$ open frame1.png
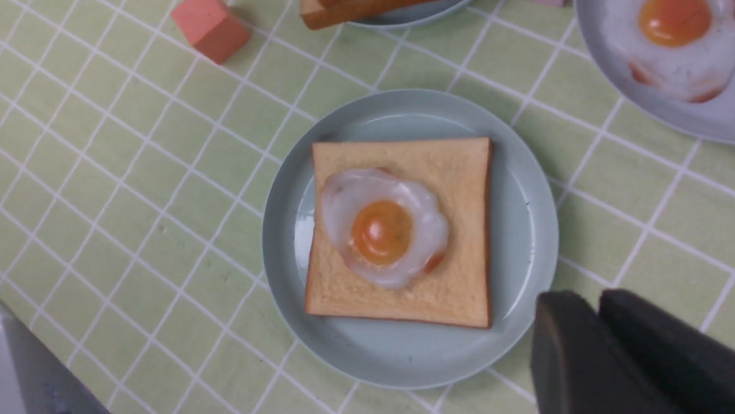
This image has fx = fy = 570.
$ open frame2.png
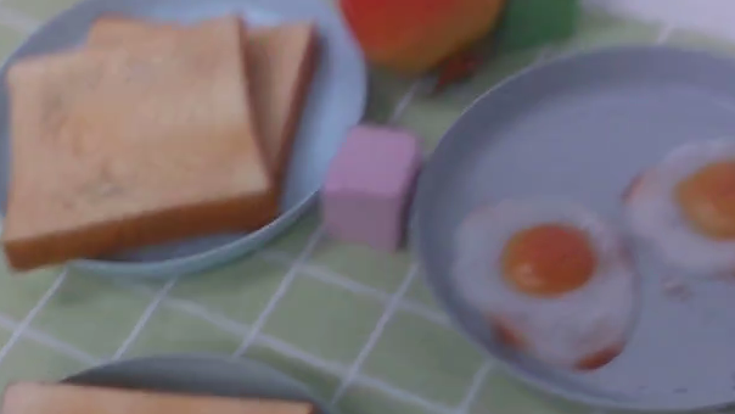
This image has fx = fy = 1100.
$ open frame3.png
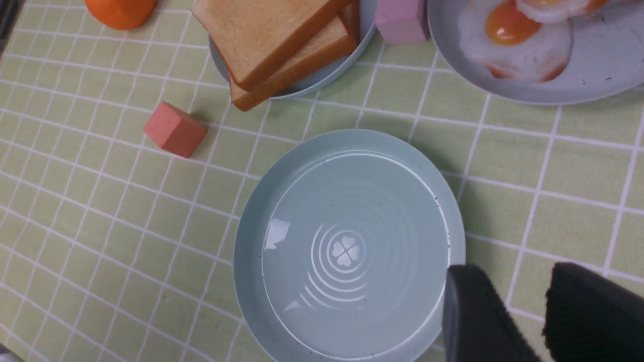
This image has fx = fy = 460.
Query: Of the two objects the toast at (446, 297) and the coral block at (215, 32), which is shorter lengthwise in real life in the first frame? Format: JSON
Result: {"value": "coral block"}
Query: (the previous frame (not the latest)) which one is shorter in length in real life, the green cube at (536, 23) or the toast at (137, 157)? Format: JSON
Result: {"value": "green cube"}
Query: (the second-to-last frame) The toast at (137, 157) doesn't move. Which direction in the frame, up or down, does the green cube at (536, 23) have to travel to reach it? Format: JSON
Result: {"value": "down"}
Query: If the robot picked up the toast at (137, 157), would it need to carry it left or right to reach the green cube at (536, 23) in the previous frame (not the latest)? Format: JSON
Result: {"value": "right"}
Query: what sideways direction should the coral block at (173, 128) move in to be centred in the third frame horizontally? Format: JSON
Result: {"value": "right"}
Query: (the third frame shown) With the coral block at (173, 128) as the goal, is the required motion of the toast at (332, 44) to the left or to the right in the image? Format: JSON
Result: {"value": "left"}
